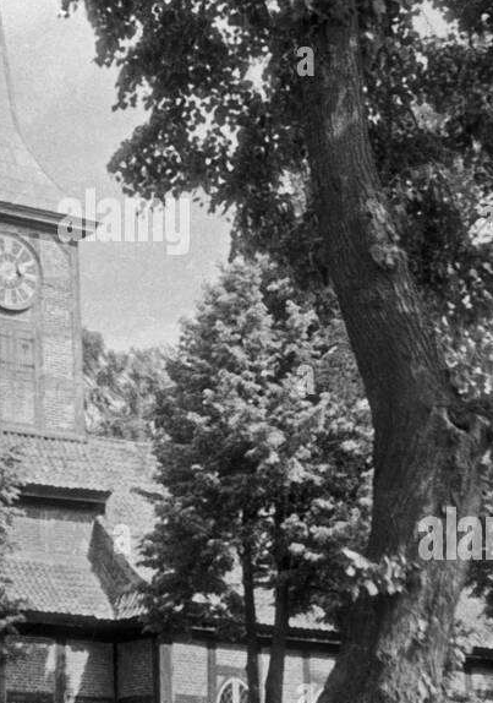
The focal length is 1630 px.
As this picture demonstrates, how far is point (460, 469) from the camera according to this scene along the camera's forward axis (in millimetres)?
8652

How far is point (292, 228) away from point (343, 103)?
9.61 feet

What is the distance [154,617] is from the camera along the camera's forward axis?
1148 inches

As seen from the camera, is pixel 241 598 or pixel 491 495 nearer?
pixel 491 495

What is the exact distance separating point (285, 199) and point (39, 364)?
31.3m

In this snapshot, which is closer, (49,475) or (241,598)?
(241,598)

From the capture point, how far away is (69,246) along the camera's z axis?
149ft

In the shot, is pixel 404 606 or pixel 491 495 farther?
pixel 491 495

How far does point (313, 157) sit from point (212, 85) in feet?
9.84

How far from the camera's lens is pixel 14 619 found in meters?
29.0

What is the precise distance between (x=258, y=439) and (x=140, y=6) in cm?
1526

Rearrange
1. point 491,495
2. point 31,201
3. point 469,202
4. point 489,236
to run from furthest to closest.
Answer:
point 31,201 → point 491,495 → point 489,236 → point 469,202

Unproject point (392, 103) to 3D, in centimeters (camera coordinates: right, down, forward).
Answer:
(106, -180, 1186)

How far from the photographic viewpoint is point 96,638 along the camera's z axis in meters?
32.8

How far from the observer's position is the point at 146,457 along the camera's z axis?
41586mm

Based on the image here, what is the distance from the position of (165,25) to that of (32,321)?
31824 mm

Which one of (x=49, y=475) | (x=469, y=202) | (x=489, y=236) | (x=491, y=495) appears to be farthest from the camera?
(x=49, y=475)

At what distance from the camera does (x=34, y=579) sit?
3357cm

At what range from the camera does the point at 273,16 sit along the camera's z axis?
1170cm

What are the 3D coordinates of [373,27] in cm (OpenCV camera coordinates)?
(81, -208, 1043)

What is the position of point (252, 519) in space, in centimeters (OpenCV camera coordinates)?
(9, 282, 2752)

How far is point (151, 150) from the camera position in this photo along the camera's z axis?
12.5 meters

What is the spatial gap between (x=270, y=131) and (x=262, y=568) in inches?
665
